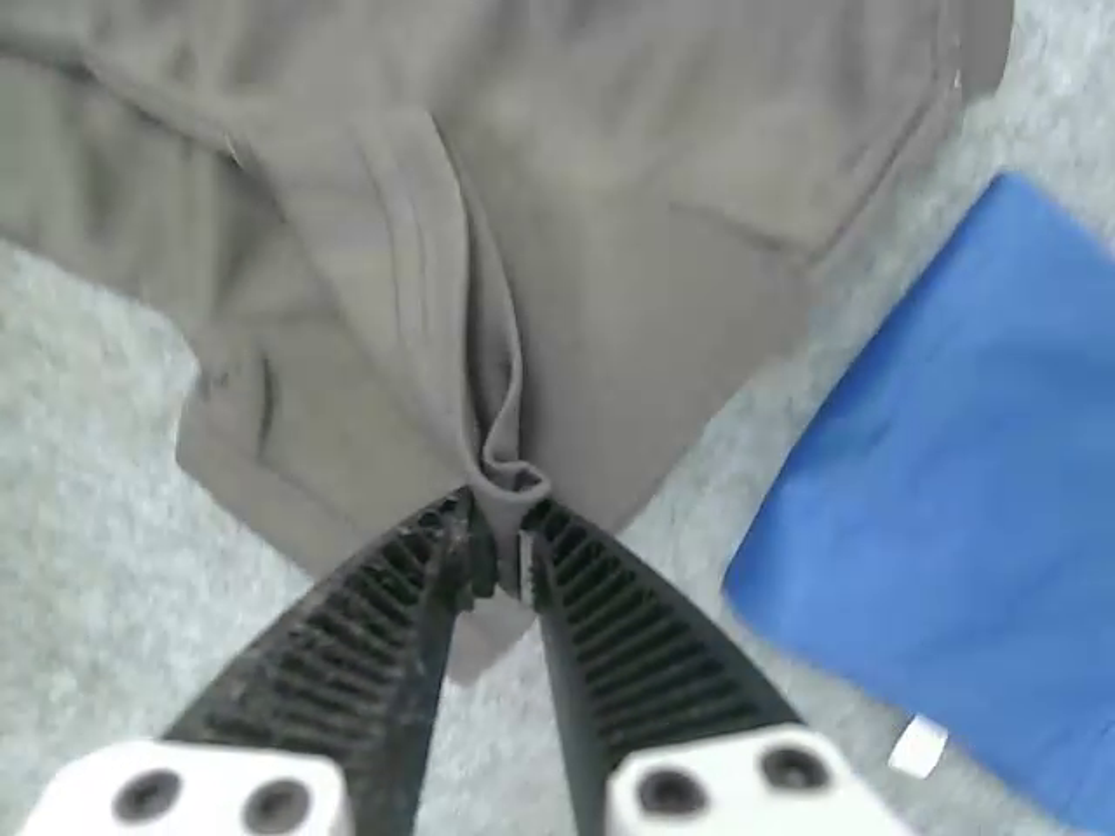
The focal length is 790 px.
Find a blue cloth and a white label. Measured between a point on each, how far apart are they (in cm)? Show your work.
Blue cloth: pixel (927, 552), depth ≈ 21.2 cm
White label: pixel (919, 749), depth ≈ 25.1 cm
Offset across the image ≈ 7.1 cm
Depth offset = 25.1 − 21.2 = 3.9 cm
Distance = √(offset across the image² + depth offset²) = √(7.1² + 3.9²) = 8.1 cm
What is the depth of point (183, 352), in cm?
21.3
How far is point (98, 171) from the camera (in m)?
0.20
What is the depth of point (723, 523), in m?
0.24
